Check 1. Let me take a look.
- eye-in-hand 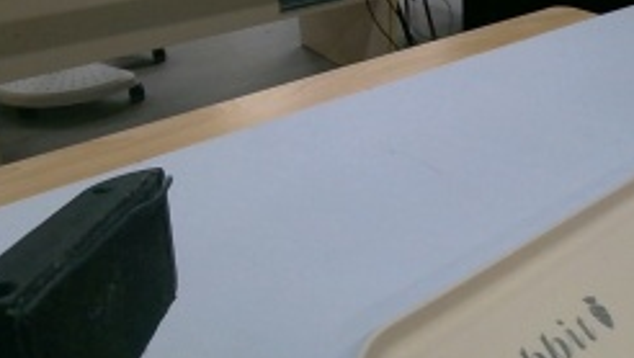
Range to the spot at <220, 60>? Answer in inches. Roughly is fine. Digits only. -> 81
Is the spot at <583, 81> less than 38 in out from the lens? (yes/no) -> yes
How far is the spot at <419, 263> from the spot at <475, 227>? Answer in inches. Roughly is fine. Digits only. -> 2
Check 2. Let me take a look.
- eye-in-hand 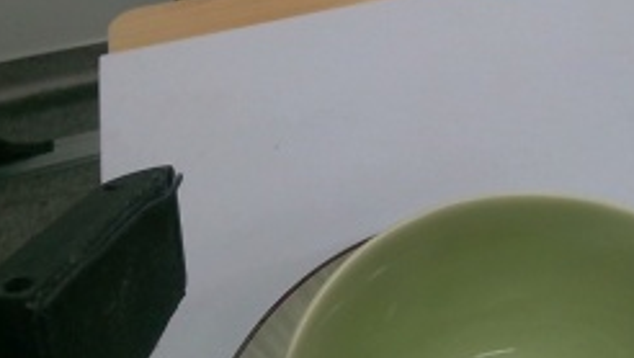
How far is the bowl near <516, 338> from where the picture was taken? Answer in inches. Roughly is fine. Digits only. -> 7
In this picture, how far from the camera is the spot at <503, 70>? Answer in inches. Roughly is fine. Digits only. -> 12
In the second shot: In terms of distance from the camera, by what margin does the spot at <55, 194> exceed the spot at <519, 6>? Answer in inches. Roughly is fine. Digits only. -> 30
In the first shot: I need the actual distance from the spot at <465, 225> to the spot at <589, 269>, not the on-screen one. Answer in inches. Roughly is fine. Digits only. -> 3
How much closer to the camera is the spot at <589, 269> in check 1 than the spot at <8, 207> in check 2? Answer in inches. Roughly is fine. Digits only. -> 32
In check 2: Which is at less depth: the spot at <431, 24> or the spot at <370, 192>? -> spot at <370, 192>
